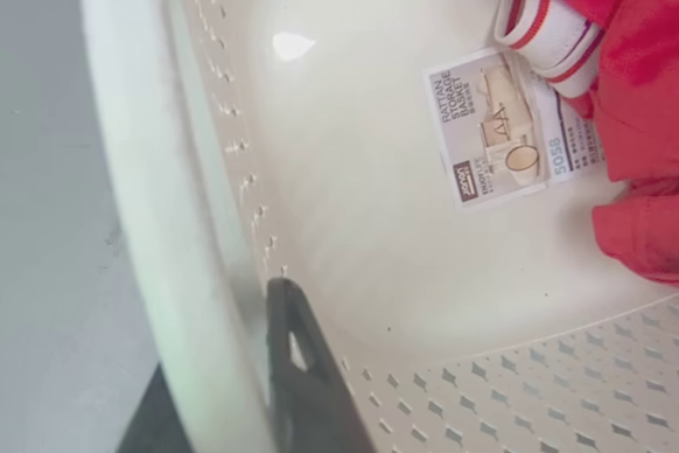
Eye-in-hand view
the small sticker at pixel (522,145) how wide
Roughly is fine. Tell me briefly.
Side to side, the width of the small sticker at pixel (522,145) is about 0.06 m.

